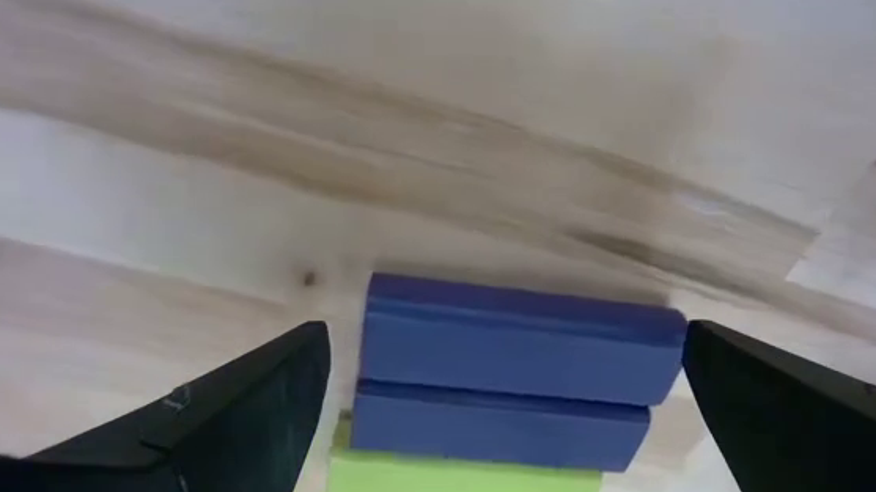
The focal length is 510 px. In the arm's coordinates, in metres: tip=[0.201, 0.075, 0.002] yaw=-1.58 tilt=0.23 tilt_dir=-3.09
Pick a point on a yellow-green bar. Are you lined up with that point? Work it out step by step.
Yellow-green bar: at (464, 484)
Where the gripper would land: (518, 331)
Error right in the image: about -0.011 m
Error up in the image: about -0.056 m
Image right, in the arm's axes = (cos(yaw), sin(yaw)) = (cos(-1.58), sin(-1.58)) = (-0.009, -1.000)
Image up, in the arm's axes = (-sin(yaw), cos(yaw)) = (1.000, -0.009)
Move = error right * image right + error up * image up = -0.011 * (-0.009, -1.000) + (-0.056) * (1.000, -0.009) = (-0.056, 0.012) m
Goal = tip + move = (0.201, 0.075) + (-0.056, 0.012) = (0.145, 0.087) m
Distance to move = sqrt((-0.056)^2 + 0.012^2) = 0.057 m
Lined up (within 0.02 m)? 0.057 >= 0.02, so no
